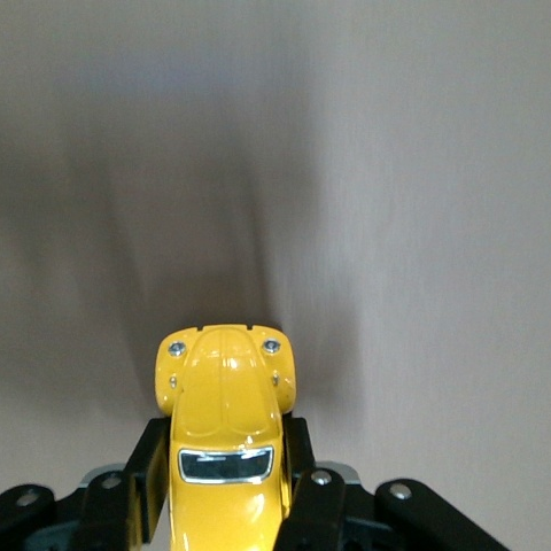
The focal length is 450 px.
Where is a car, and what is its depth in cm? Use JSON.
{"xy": [225, 378], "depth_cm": 14.1}
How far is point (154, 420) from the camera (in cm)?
15.6
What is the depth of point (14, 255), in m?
0.151
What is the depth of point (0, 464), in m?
0.166
